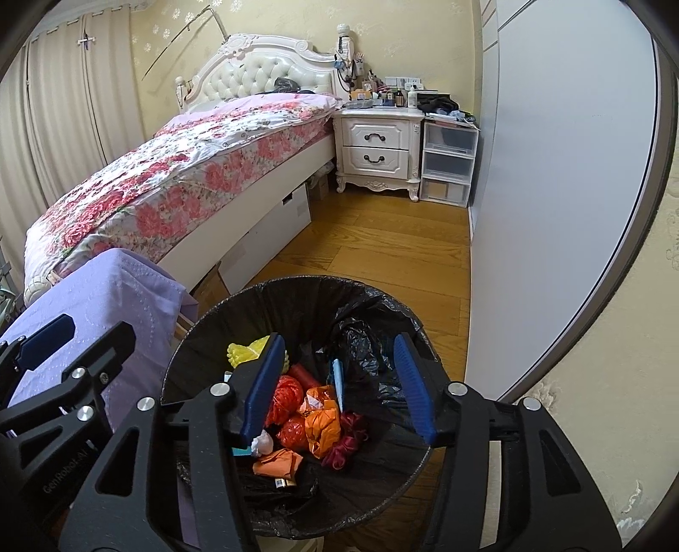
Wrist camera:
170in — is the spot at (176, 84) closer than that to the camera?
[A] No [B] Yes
[B]
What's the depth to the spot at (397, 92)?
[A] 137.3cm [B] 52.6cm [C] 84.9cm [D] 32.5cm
[A]
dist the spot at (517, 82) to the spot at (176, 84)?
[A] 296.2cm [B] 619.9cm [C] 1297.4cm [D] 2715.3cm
[A]
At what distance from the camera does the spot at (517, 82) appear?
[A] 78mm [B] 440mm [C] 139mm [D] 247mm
[B]
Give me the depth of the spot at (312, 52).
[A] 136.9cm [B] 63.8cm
[A]
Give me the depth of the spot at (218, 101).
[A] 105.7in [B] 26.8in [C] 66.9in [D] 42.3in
[C]
